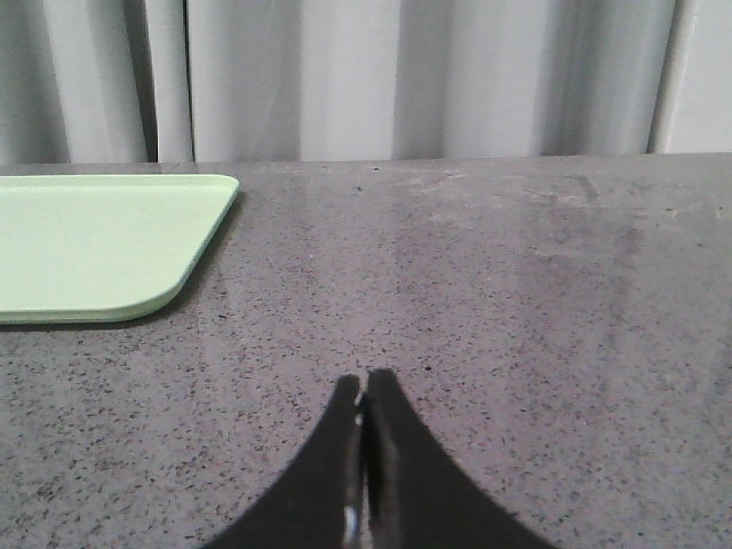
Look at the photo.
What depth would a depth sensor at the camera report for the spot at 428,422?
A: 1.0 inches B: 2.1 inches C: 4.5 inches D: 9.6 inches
D

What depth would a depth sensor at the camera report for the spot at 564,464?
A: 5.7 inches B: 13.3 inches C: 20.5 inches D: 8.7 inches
D

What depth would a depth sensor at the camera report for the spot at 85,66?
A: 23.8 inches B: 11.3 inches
A

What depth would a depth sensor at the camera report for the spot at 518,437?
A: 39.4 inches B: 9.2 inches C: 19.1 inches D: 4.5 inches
B

